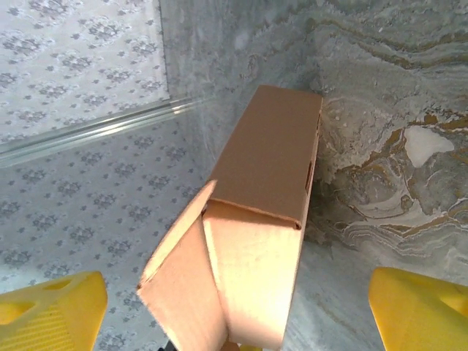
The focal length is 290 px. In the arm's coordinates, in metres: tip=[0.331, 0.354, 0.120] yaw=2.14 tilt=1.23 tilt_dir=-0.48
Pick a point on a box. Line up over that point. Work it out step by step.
Box: at (256, 219)
Spot straight below the gripper: (459, 184)
Offset right in the image ≈ -0.018 m
Offset up in the image ≈ 0.001 m
Image right, in the arm's axes = (cos(yaw), sin(yaw)) = (cos(2.14), sin(2.14)) = (-0.539, 0.842)
Image up, in the arm's axes = (-sin(yaw), cos(yaw)) = (-0.842, -0.539)
Move = offset right × image right + offset up × image up = -0.018 × (-0.539, 0.842) + 0.001 × (-0.842, -0.539) = (0.009, -0.016) m
New position = tip + move = (0.331, 0.354) + (0.009, -0.016) = (0.340, 0.338) m
Distance to move = √(0.009² + (-0.016)²) = 0.018 m
Already lined up (within 0.02 m)? 0.018 < 0.02, so yes
